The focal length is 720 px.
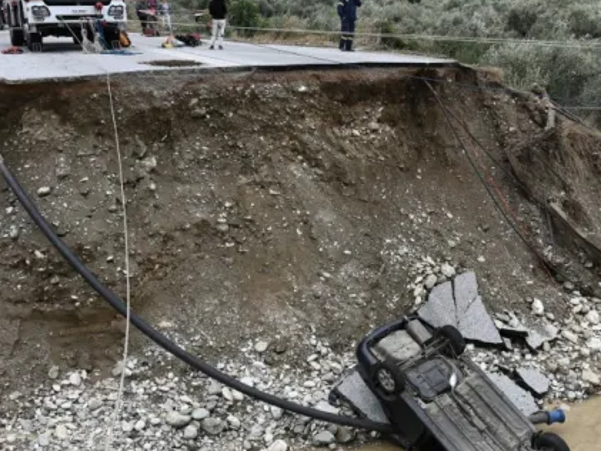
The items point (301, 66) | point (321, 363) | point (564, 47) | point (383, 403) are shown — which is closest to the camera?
point (383, 403)

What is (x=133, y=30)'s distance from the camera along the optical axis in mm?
25066

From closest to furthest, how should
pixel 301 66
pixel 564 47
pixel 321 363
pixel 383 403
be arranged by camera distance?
pixel 383 403 < pixel 321 363 < pixel 301 66 < pixel 564 47

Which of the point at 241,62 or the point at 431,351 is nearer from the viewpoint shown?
the point at 431,351

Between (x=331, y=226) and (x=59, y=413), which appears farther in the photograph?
(x=331, y=226)

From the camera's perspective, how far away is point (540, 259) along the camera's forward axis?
32.0 ft

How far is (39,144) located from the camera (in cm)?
847

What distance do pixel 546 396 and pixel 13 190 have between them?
6165 millimetres

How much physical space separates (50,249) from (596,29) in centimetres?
1730

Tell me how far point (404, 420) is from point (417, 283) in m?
2.63

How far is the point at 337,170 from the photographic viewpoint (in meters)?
9.51

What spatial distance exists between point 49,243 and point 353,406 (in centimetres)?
364

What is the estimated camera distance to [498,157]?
1051 cm

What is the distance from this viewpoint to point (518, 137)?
1063 centimetres

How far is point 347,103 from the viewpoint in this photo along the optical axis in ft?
32.9

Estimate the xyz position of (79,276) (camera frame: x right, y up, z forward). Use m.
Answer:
(-2.30, -0.54, 7.82)

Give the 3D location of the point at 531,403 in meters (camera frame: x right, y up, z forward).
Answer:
(2.44, -1.87, 7.35)

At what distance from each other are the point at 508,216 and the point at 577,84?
640 cm

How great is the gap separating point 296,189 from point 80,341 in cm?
314

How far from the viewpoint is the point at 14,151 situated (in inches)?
332

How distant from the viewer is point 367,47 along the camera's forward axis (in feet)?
54.7

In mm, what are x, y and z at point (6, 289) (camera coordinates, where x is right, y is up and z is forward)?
(-2981, -654, 7701)

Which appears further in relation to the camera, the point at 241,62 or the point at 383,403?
the point at 241,62
